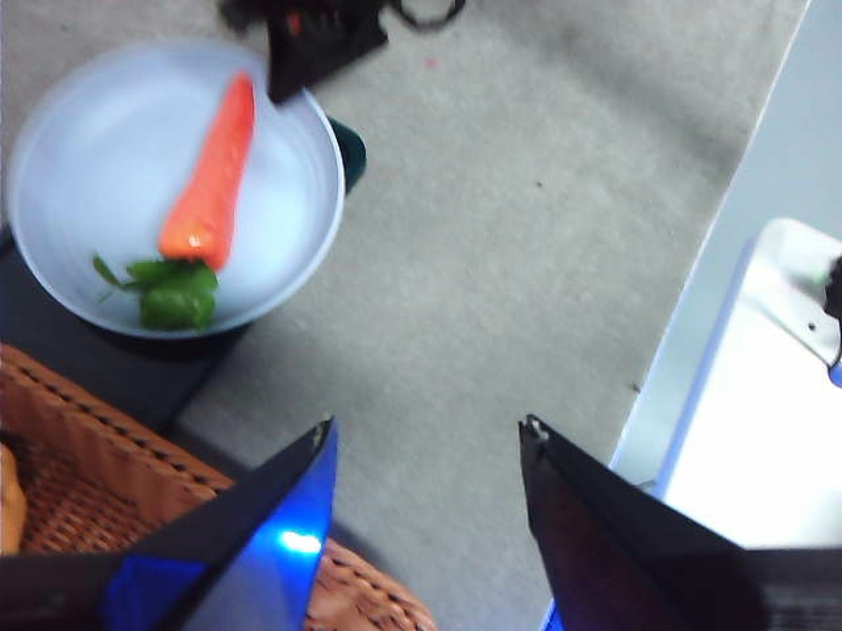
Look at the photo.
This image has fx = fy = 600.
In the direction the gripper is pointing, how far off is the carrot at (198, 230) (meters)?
roughly 0.236 meters

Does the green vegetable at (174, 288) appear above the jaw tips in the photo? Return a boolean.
true

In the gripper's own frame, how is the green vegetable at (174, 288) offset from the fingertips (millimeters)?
left: 156 millimeters, then down: 40 millimeters, then forward: 233 millimeters

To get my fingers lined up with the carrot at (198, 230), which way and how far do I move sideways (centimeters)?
left: 13.8 centimeters

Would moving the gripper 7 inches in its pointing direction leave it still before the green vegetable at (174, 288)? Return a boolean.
true

